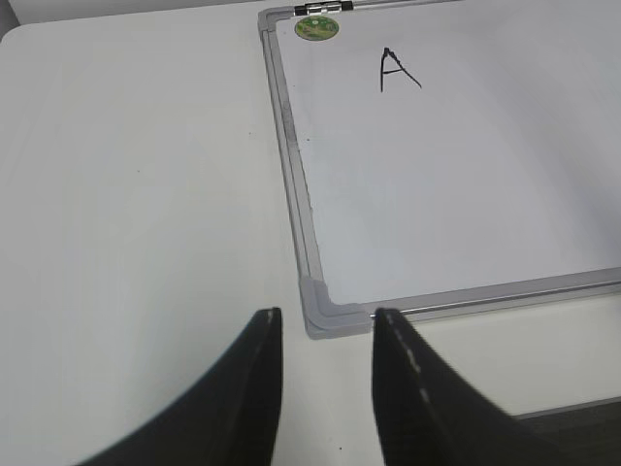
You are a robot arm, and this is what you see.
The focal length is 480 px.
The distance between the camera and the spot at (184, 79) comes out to 55.1 cm.
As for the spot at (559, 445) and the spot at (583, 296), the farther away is the spot at (583, 296).
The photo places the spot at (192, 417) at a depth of 7.3 cm.
